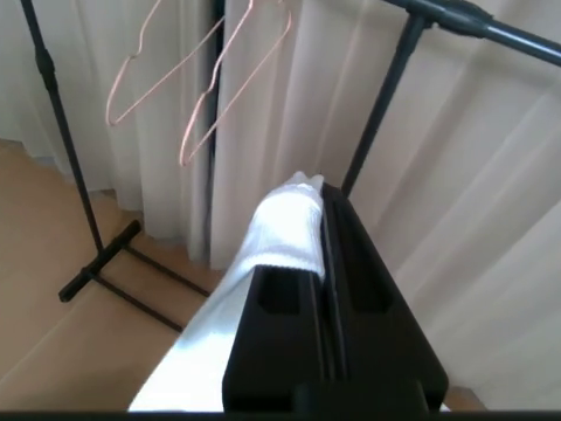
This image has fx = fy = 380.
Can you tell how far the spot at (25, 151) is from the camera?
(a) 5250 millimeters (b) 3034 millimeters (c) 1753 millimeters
c
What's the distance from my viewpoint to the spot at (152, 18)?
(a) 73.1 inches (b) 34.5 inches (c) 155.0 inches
b
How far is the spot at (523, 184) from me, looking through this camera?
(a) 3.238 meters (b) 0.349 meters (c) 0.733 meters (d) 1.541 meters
c
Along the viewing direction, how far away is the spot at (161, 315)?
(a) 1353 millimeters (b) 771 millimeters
a
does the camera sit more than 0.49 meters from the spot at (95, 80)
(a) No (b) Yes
b
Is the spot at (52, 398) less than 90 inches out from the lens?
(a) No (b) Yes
b
